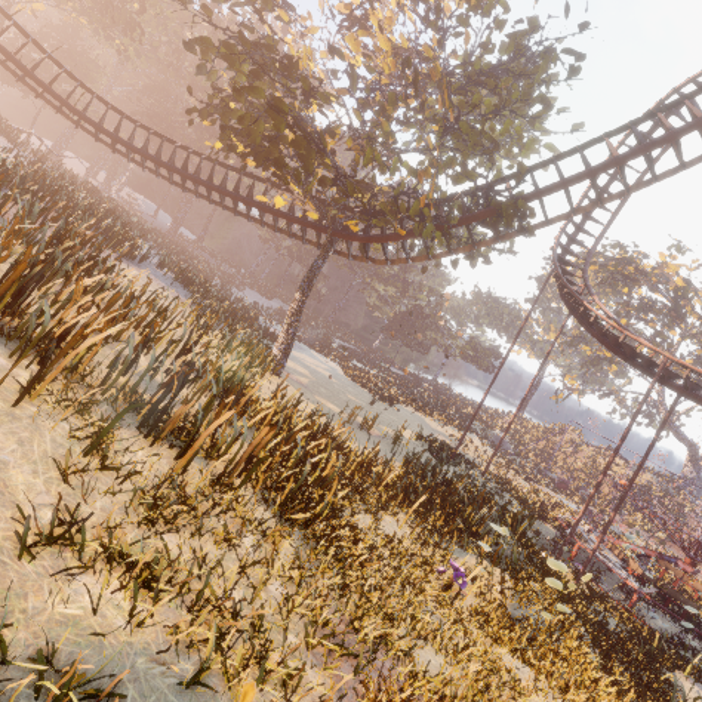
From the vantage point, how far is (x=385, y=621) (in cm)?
675

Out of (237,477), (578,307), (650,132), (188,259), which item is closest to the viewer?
(237,477)

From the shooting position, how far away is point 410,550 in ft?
38.8

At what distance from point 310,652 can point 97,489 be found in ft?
9.37

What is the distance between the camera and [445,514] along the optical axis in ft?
48.9

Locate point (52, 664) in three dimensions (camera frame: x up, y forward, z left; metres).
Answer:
(-1.94, 3.08, 1.85)

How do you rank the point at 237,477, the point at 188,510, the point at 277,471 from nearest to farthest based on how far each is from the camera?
the point at 188,510 < the point at 237,477 < the point at 277,471

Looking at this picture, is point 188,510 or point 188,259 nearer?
point 188,510

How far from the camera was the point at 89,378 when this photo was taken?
7.66m

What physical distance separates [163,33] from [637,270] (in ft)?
164

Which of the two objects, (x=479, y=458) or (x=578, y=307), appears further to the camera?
(x=479, y=458)

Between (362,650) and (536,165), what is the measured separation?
55.6 ft

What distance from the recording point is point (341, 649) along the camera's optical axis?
557cm

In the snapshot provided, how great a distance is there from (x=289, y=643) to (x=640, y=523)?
168 feet

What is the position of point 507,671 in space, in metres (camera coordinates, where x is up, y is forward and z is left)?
(-5.69, 8.80, -2.79)

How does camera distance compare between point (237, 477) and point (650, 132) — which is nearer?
point (237, 477)

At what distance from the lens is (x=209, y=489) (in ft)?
21.8

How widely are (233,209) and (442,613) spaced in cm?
2131

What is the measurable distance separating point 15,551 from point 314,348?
37.9 metres

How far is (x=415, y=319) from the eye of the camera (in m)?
63.9

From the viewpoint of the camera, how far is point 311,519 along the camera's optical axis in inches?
328

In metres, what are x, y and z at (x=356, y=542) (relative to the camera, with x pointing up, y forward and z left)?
(-3.49, 8.94, -0.10)

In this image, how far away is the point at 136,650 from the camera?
12.3 feet
